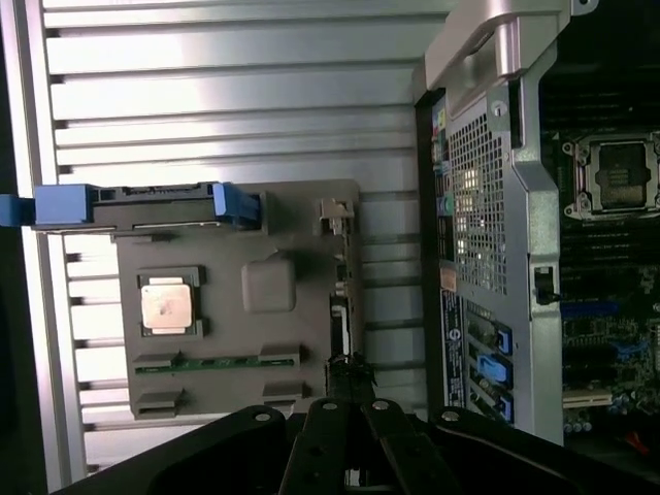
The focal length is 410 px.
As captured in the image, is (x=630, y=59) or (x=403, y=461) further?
(x=630, y=59)

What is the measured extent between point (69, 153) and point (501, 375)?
394mm

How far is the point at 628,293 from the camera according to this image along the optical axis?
36.4cm

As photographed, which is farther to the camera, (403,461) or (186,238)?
(186,238)

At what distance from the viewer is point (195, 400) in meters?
0.367

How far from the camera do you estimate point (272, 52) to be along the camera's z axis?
14.23 inches

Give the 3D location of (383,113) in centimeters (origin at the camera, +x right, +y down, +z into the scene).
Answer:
(4.9, -12.5, 36.6)

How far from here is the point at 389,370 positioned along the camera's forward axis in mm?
381

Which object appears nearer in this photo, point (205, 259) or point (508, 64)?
point (508, 64)

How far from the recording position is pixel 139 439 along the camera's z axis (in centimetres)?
37.8

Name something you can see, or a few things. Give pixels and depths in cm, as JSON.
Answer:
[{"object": "gpu", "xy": [342, 304], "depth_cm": 29.8}]

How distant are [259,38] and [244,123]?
7.6cm

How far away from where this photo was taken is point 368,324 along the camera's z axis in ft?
1.242

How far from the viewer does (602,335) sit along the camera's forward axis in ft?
1.202

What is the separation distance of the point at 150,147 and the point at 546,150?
0.352m

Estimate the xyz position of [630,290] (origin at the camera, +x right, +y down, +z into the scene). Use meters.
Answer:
(0.274, 0.035, 0.364)

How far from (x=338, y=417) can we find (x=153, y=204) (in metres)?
0.160

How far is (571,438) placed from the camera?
36.6 centimetres
